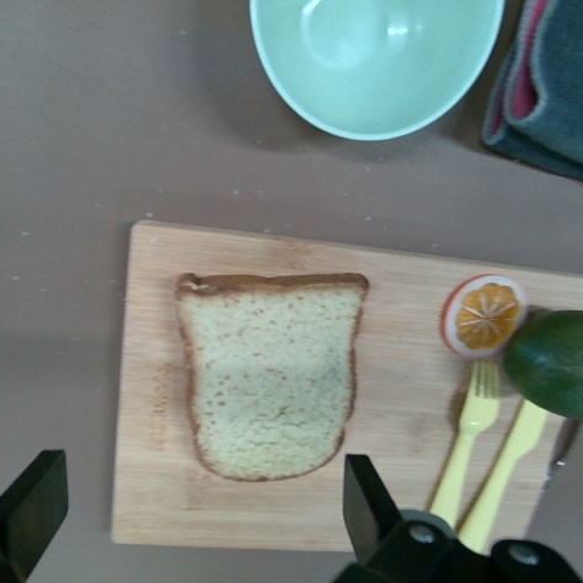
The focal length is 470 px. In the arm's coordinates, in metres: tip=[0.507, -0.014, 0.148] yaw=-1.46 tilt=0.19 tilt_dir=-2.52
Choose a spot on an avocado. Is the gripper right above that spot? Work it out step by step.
Avocado: pixel (573, 362)
Spot straight below the gripper: (199, 334)
Error right in the picture ≈ 0.214 m
Error up in the picture ≈ -0.013 m
Picture right, in the arm's axes = (cos(yaw), sin(yaw)) = (cos(-1.46), sin(-1.46)) = (0.111, -0.994)
Picture up, in the arm's axes = (-sin(yaw), cos(yaw)) = (0.994, 0.111)
Move = error right · picture right + error up · picture up = 0.214 · (0.111, -0.994) + (-0.013) · (0.994, 0.111) = (0.011, -0.214) m
Goal = tip + move = (0.507, -0.014) + (0.011, -0.214) = (0.518, -0.228) m
Length of the move = √(0.011² + (-0.214)²) = 0.214 m
Lined up (within 0.02 m)? 0.214 ≥ 0.02, so no
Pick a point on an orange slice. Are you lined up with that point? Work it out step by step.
Orange slice: pixel (486, 315)
Spot straight below the gripper: (199, 334)
Error right in the picture ≈ 0.189 m
Error up in the picture ≈ 0.000 m
Picture right, in the arm's axes = (cos(yaw), sin(yaw)) = (cos(-1.46), sin(-1.46)) = (0.111, -0.994)
Picture up, in the arm's axes = (-sin(yaw), cos(yaw)) = (0.994, 0.111)
Move = error right · picture right + error up · picture up = 0.189 · (0.111, -0.994) + 0.000 · (0.994, 0.111) = (0.021, -0.188) m
Goal = tip + move = (0.507, -0.014) + (0.021, -0.188) = (0.528, -0.202) m
Length of the move = √(0.021² + (-0.188)²) = 0.189 m
Lined up (within 0.02 m)? 0.189 ≥ 0.02, so no
